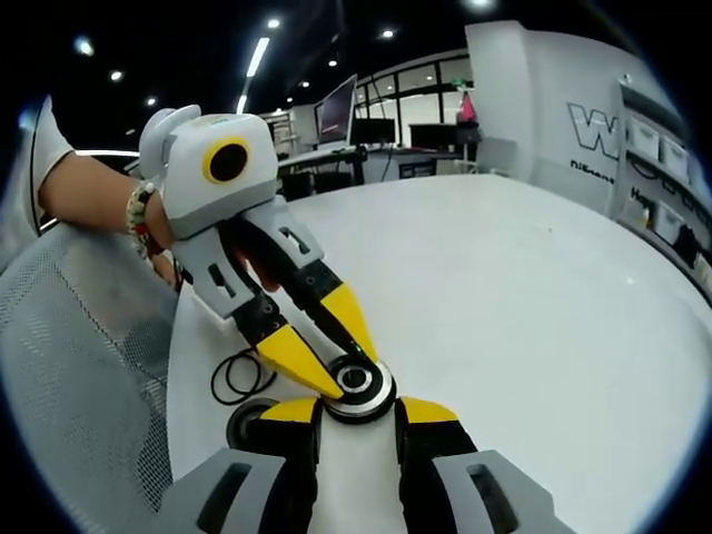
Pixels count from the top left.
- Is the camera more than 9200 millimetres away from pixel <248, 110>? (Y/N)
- N
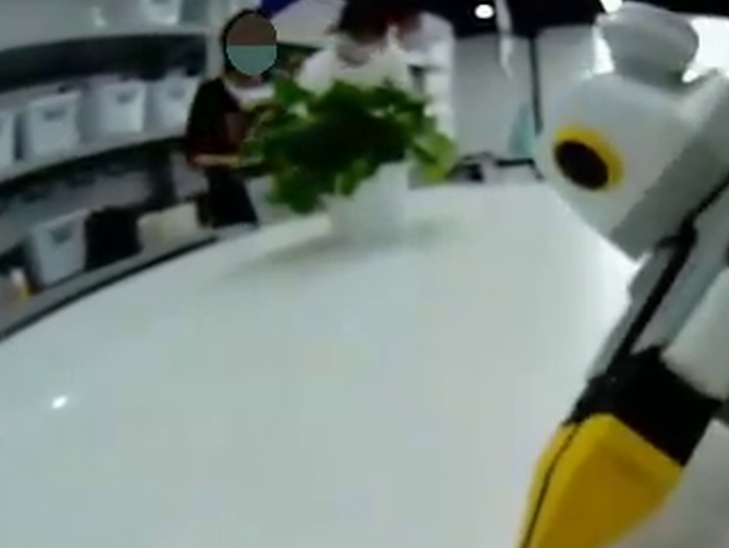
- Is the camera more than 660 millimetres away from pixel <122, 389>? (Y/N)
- N
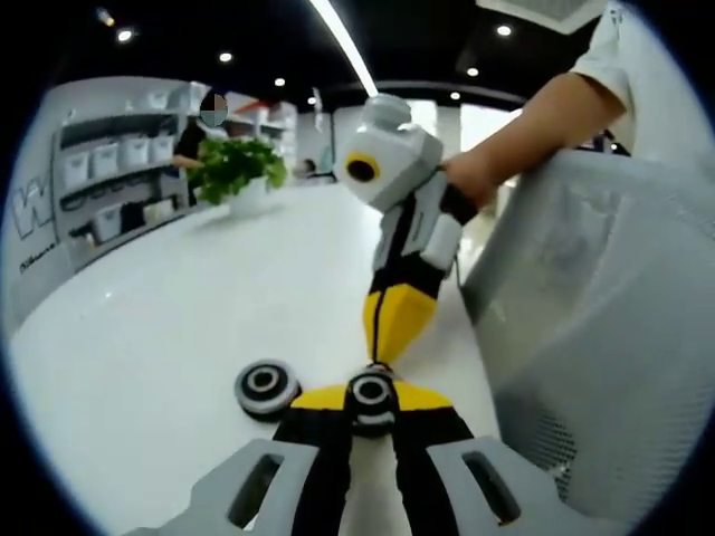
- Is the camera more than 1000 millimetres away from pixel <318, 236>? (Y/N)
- N
